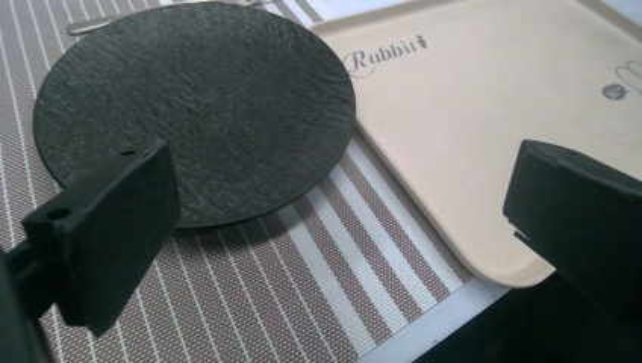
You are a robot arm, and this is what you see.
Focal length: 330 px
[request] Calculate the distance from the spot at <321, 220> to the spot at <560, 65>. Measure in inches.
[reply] 11.9 inches
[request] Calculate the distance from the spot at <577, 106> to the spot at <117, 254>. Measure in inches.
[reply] 14.5 inches
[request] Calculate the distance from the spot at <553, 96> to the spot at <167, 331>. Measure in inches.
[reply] 14.1 inches
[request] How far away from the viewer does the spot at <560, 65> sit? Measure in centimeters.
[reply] 32.7 centimeters
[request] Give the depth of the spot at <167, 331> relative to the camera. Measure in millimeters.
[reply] 168 millimeters
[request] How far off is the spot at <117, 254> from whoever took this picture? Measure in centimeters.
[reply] 6.5 centimeters
